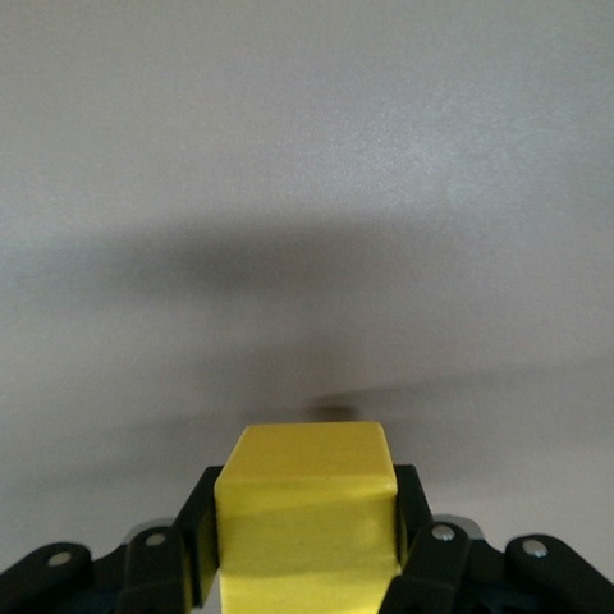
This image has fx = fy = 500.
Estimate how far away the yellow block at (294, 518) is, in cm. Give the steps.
Physical size: about 4.6 cm
Endpoints: (218, 520), (394, 517)
Size in pixels = sqrt((394 - 218)^2 + (520 - 517)^2) = 176 px
Distance = focal length * physical size / size in pixels = 500 * 4.6 / 176 = 13.1 cm
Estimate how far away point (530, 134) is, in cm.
17.0
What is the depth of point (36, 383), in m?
0.190
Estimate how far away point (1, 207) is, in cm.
17.7
